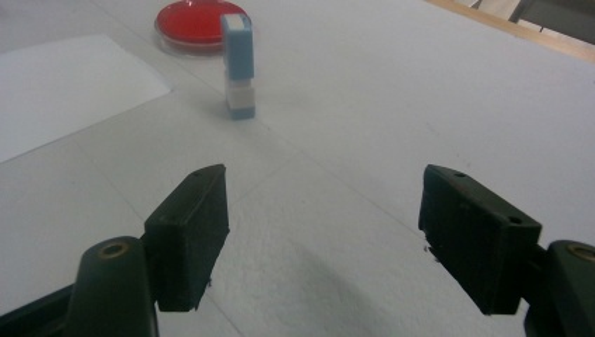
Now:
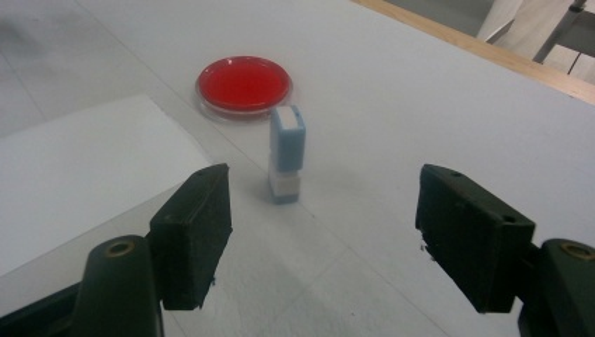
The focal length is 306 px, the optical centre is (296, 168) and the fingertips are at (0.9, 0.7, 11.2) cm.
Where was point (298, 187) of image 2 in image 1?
[252, 100]
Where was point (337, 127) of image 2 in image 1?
[295, 60]
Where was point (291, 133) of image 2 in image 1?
[238, 33]
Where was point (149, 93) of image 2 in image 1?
[108, 33]
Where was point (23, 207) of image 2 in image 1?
out of view
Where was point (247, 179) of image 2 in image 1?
[206, 101]
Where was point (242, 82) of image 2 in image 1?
[200, 19]
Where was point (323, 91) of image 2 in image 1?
[282, 32]
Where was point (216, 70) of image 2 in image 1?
[175, 9]
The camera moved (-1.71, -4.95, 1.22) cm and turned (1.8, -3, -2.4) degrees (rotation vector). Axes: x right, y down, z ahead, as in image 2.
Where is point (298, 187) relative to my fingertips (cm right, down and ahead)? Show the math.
Match in image 1: (252, 100)
Lens distortion: small
Corrected for the turn = (252, 100) rotated by (-1.8, 3, 2.4) degrees = (271, 109)
Disparity in y = 109 - 187 = -78 px
Pixels from centre = 109 - 168 = -59 px
Depth = (focal length * move down - pixels from centre * move ahead) / disparity = (306 * (-4.95) - (-59) * 1.22) / (-78) = (-1514.7 - (-71.98)) / (-78) = -1442.72 / (-78) = 18.5 cm
Right of the camera = (x - centre x) * depth / focal length = (298 - 296) * 18.5 / 306 = 0.1 cm
Down from the camera = (y - centre y) * depth / focal length = (187 - 168) * 18.5 / 306 = 1.1 cm
From the fingertips = (right, down, depth) - fingertips = (0.1, 1.1, 18.5) - (0.9, 0.7, 11.2) = (-0.8, 0.4, 7.3) cm
Between the fingers? no
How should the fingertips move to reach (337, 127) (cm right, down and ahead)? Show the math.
Match in image 1: (295, 60)
Lens distortion: small
Corrected for the turn = (295, 60) rotated by (-1.8, 3, 2.4) degrees = (315, 71)
Disparity in y = 71 - 127 = -56 px
Pixels from centre = 71 - 168 = -97 px
Depth = (focal length * move down - pixels from centre * move ahead) / disparity = (306 * (-4.95) - (-97) * 1.22) / (-56) = (-1514.7 - (-118.34)) / (-56) = -1396.36 / (-56) = 24.9 cm
Right of the camera = (x - centre x) * depth / focal length = (337 - 296) * 24.9 / 306 = 3.3 cm
Down from the camera = (y - centre y) * depth / focal length = (127 - 168) * 24.9 / 306 = -3.3 cm
From the fingertips = (right, down, depth) - fingertips = (3.3, -3.3, 24.9) - (0.9, 0.7, 11.2) = (2.4, -4.0, 13.7) cm
Between the fingers? no
